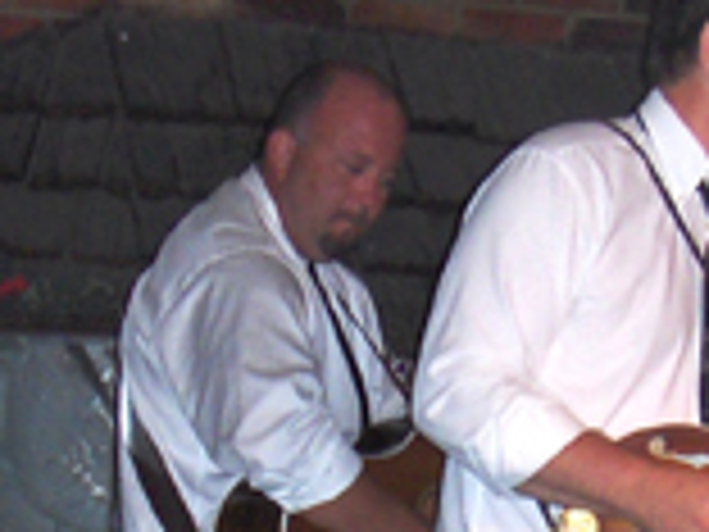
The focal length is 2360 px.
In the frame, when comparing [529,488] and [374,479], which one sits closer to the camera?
[529,488]

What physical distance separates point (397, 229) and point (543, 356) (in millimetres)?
2953

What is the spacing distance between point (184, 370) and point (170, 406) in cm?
10

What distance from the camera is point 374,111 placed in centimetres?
441

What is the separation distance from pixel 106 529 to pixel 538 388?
2480 millimetres

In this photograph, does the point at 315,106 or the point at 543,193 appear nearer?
the point at 543,193

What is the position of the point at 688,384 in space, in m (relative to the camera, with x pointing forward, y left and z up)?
(2.97, -0.42, -0.15)

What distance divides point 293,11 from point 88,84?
22.5 inches

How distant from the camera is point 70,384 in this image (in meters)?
5.16

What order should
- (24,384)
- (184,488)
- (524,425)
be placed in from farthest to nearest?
(24,384) > (184,488) > (524,425)

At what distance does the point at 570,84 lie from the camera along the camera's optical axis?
606 centimetres

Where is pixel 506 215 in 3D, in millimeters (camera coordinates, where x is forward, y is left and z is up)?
(2902, -185, 61)

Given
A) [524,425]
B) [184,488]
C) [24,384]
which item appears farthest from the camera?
[24,384]

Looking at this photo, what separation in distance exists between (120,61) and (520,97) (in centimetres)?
105

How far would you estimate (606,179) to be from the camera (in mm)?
2954

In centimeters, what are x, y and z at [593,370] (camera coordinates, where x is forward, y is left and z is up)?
(291, -29, -13)

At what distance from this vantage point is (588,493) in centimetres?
270

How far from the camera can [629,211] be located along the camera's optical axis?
2958mm

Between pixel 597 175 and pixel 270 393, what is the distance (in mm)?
1156

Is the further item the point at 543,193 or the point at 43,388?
the point at 43,388

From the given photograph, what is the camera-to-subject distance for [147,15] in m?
5.66

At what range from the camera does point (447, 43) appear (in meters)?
5.95

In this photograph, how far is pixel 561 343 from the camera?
291 cm
